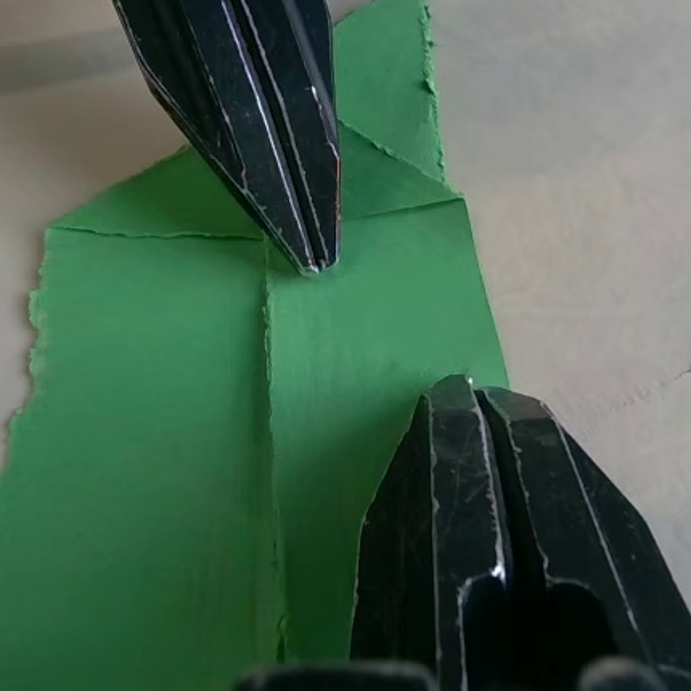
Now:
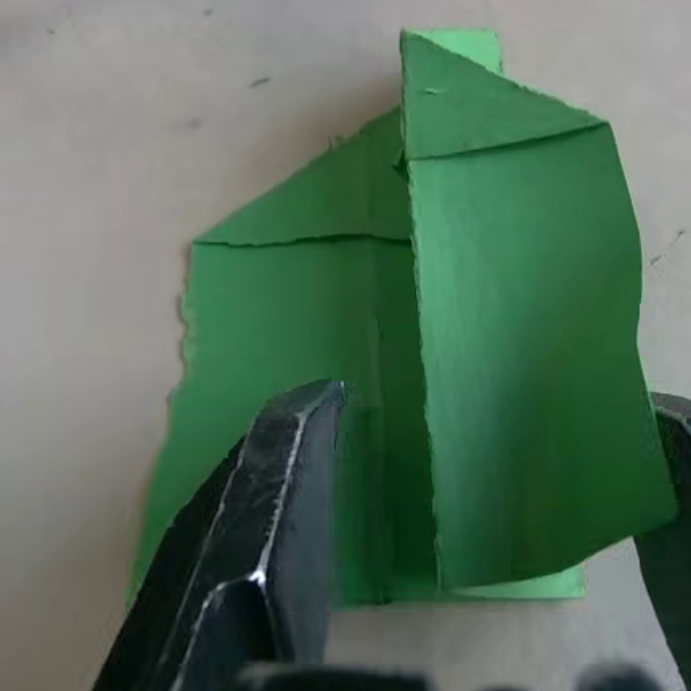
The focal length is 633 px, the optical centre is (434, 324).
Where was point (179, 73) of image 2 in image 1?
hidden
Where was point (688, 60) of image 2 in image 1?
out of view
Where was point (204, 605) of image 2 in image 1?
on the gripper
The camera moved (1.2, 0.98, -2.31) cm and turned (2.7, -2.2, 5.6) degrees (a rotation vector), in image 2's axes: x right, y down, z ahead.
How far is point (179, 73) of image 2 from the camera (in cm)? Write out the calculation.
Match in image 1: hidden, so can't triangulate
Depth by eye ~ 16.2 cm
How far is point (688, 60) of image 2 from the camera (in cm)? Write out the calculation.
Match in image 1: out of view, so can't triangulate
Depth by eye ~ 16.4 cm
